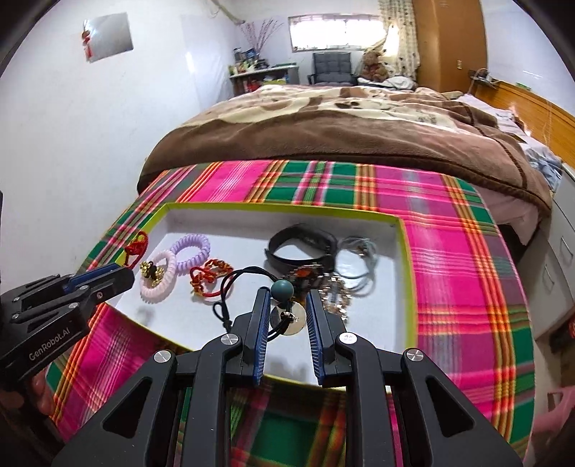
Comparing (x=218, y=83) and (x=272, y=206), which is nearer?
(x=272, y=206)

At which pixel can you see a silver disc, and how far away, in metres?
(296, 321), 0.121 metres

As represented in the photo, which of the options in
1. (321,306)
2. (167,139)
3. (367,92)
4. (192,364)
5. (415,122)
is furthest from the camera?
(367,92)

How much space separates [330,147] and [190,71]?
1.892 meters

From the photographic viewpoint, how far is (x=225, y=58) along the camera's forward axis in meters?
1.850

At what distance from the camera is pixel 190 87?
1.553 metres

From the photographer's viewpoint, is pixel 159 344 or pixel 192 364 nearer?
pixel 192 364

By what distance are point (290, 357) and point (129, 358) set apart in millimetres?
151

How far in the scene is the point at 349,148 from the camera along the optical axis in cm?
57.7

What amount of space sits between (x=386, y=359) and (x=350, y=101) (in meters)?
1.068

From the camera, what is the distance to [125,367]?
0.139 metres

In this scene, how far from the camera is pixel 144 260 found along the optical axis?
232mm

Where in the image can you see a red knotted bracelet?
(210, 273)

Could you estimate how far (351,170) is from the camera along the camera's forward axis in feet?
1.030

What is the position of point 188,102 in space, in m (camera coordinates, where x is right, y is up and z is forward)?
(-0.896, 1.272, 1.588)

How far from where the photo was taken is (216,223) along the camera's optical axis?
0.251 m

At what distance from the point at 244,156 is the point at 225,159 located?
0.065 meters

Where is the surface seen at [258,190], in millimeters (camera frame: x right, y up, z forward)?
(-39, 71, 304)

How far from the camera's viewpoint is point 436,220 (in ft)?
0.723

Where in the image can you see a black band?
(302, 239)
